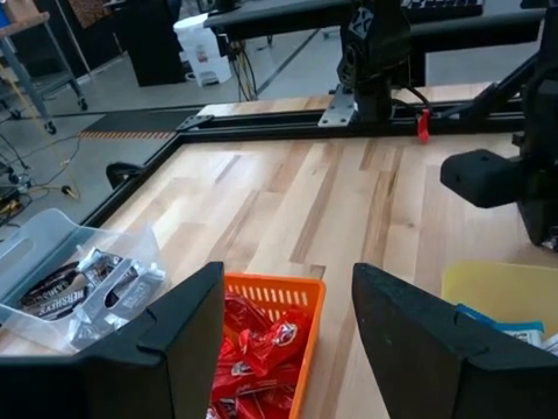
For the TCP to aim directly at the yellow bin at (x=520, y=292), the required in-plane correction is 19 cm right and 9 cm down.
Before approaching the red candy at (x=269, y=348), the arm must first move 0 cm left and 13 cm down.
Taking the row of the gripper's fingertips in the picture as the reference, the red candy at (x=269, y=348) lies below it.
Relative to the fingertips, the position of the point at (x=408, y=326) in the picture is lower.
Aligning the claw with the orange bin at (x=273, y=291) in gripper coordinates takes 1 cm right and 12 cm down.
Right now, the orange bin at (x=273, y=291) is 23 cm from the gripper tips.
